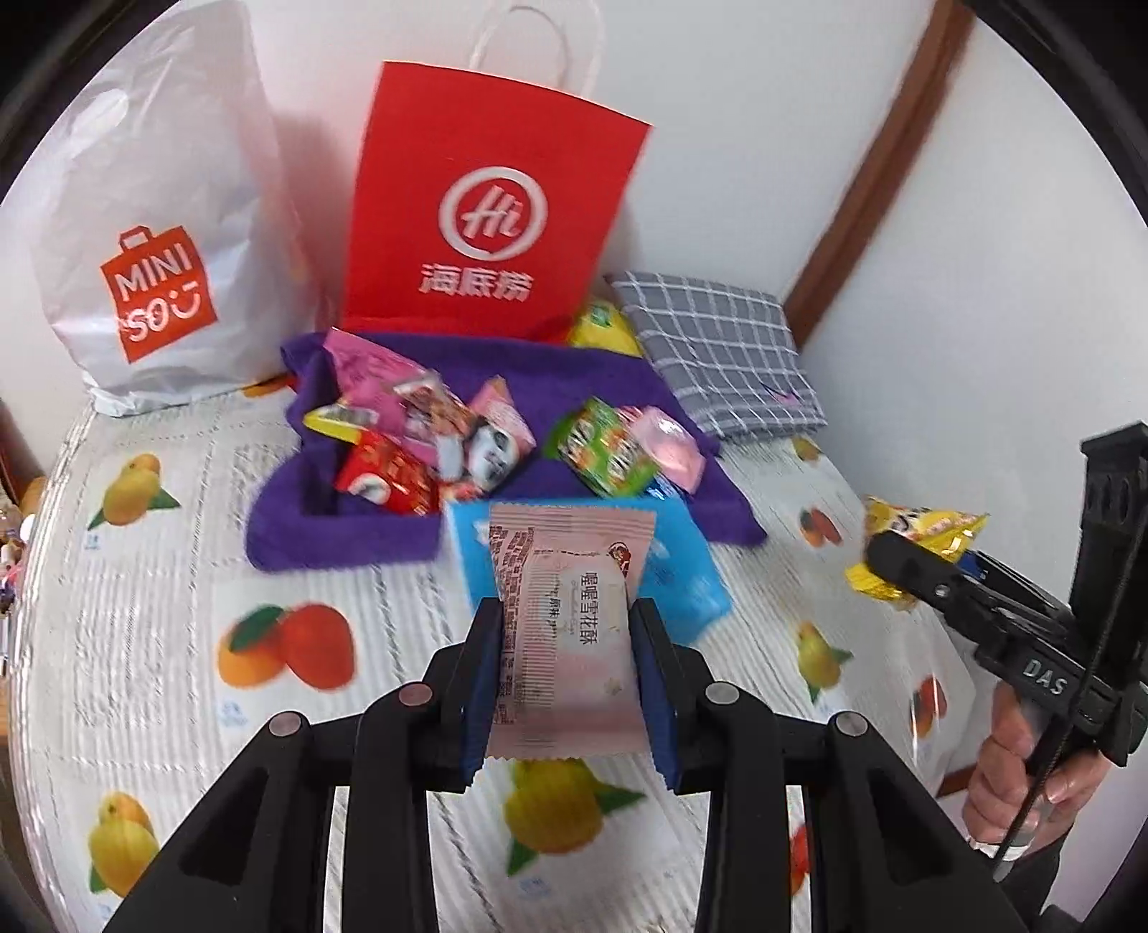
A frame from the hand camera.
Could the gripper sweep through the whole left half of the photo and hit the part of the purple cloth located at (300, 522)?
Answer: Yes.
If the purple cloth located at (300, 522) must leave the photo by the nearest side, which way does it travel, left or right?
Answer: Left.
